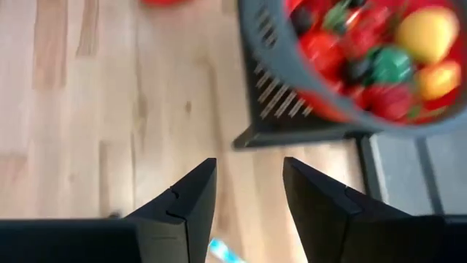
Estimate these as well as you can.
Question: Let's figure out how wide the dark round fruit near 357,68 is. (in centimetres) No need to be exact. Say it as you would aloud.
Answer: two centimetres

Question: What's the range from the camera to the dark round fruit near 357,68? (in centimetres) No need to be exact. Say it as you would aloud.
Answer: nineteen centimetres

